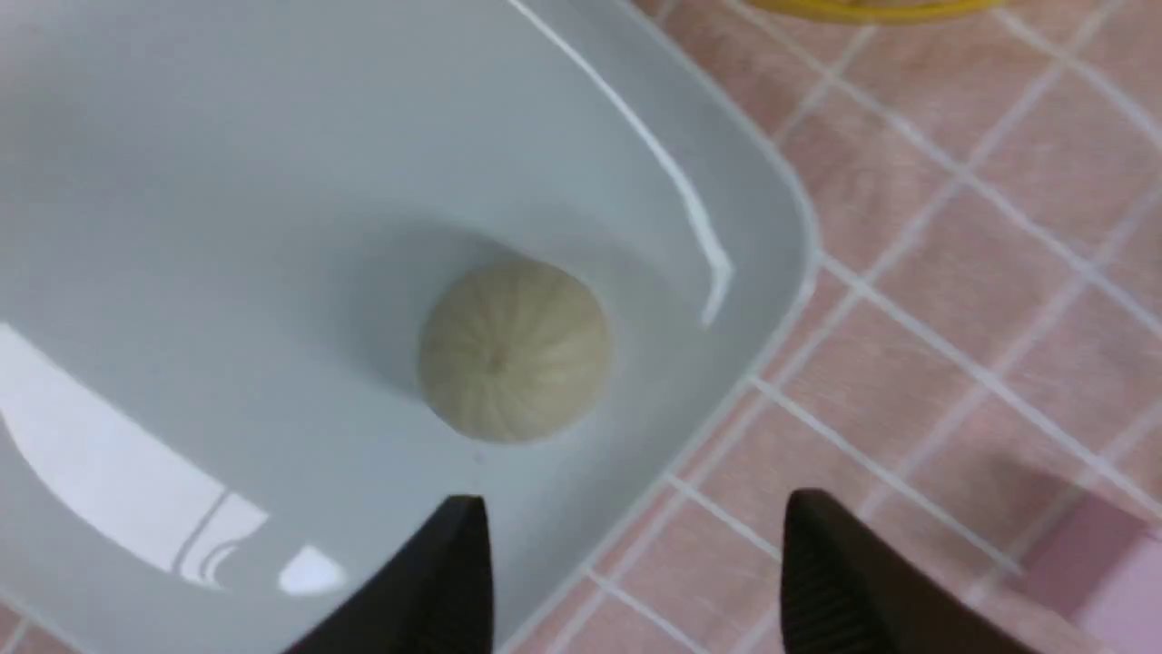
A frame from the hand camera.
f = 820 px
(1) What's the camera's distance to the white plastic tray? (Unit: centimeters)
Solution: About 25.2cm
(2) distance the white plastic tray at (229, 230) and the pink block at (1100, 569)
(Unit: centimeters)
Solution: About 27.1cm
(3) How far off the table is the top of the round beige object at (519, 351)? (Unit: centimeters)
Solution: About 4.2cm
